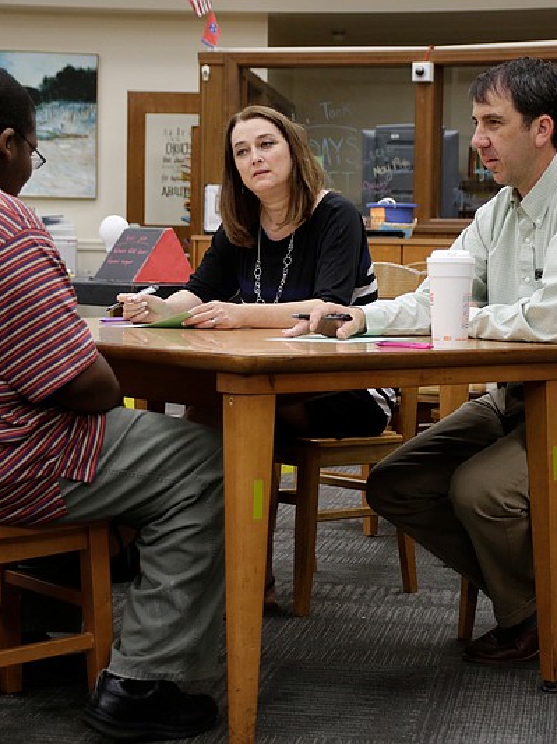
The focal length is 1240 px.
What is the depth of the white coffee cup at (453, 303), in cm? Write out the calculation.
Edge pixels: (451, 248), (451, 347)
Actual size: about 17.5 cm
Apparent size = 347 - 248 = 99 px
Depth = focal length * actual size / apparent size = 1240 * 17.5 / 99 = 219.2 cm
